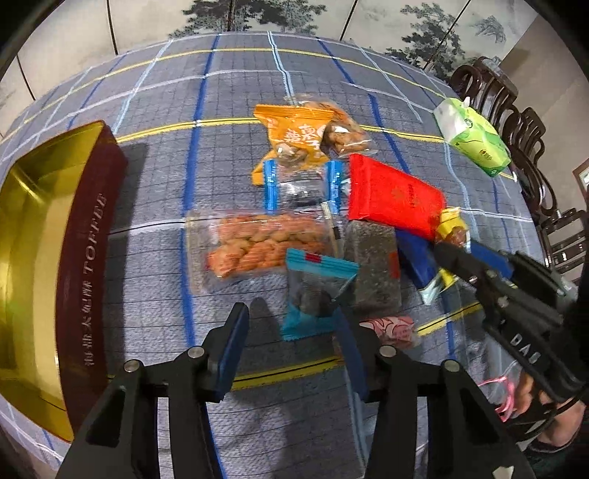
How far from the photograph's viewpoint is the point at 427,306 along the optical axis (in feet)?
0.54

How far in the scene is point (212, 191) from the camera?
0.16 metres

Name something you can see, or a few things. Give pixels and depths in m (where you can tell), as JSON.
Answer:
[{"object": "orange packet", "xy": [294, 136], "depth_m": 0.159}, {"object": "dark speckled packet", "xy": [372, 265], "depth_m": 0.137}, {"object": "open gold-lined toffee tin", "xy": [92, 240]}, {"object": "yellow packet", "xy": [451, 224], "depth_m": 0.135}, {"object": "pink wrapped sweet", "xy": [390, 327], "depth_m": 0.121}, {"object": "blue-edged clear packet", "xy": [313, 290]}]

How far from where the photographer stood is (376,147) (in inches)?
7.89

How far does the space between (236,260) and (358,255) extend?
0.07 meters

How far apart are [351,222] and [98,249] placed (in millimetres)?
183

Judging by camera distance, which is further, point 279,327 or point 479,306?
point 479,306

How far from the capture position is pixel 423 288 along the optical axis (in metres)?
0.16

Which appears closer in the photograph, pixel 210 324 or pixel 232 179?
pixel 210 324

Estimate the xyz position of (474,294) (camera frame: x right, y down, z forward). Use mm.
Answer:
(188, 46, 178)

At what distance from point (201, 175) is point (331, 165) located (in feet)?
0.33

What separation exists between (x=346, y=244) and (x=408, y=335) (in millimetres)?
72

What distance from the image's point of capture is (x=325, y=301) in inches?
4.93

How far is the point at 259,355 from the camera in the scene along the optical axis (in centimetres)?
12.9

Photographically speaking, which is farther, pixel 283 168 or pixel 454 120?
pixel 454 120

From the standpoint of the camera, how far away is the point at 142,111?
0.584 feet

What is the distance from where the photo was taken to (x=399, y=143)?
225 millimetres

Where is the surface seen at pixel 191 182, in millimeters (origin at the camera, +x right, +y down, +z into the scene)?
(-80, -53, 160)
